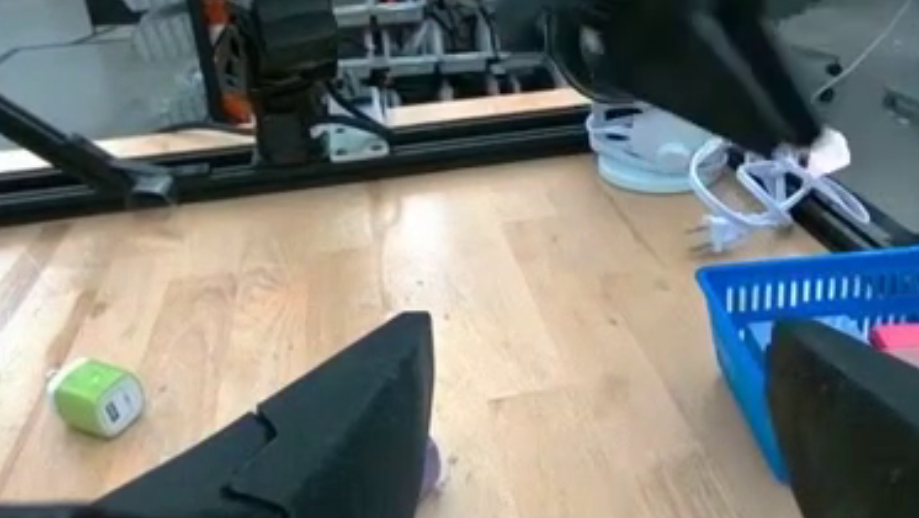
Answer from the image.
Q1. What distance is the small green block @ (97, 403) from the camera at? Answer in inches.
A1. About 16 in.

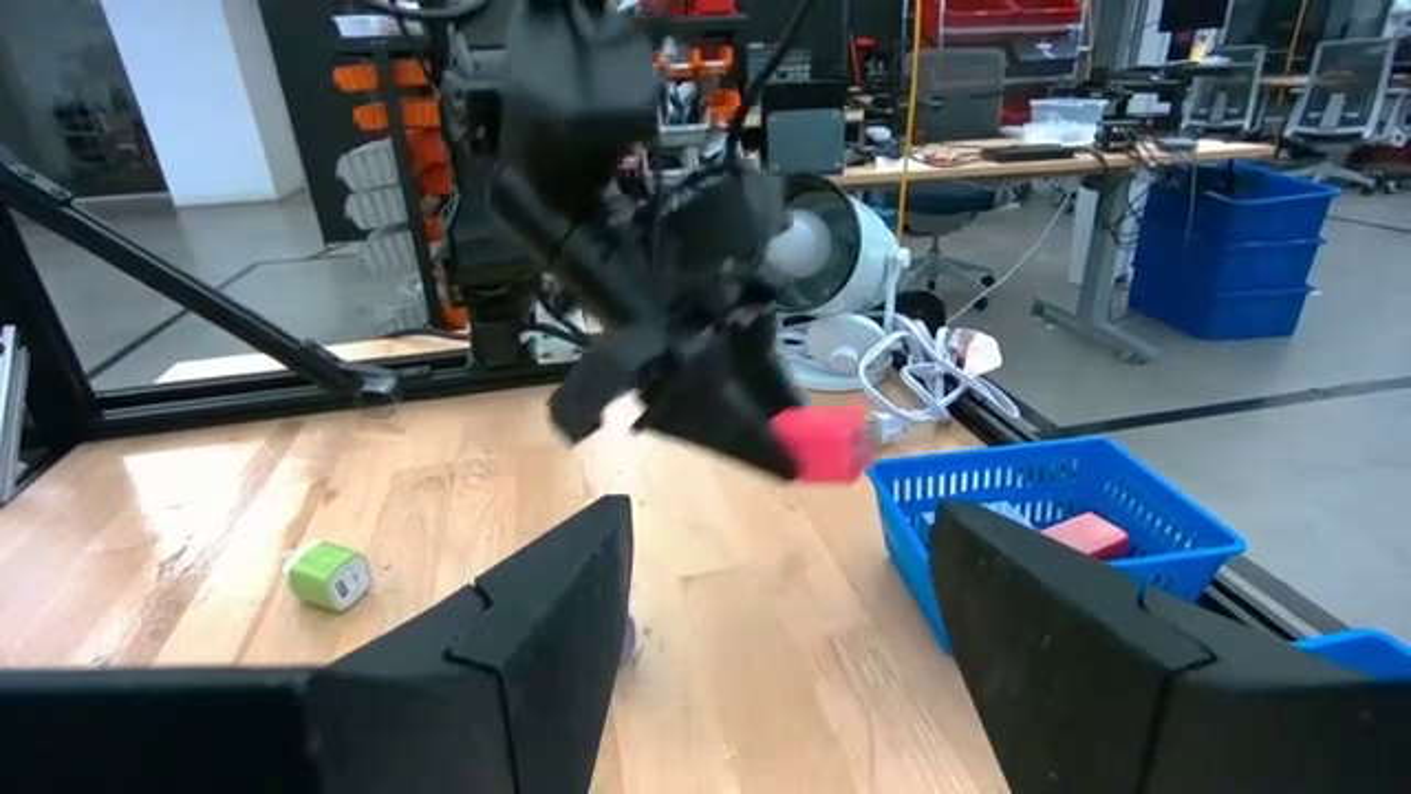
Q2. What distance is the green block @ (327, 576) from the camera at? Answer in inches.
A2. About 16 in.

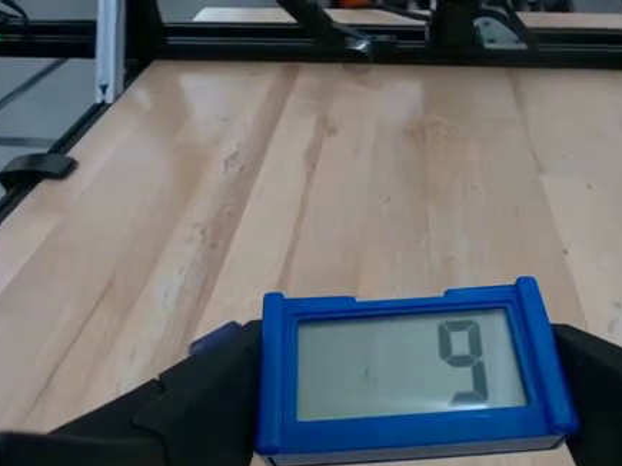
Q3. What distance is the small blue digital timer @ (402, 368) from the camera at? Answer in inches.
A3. About 4 in.

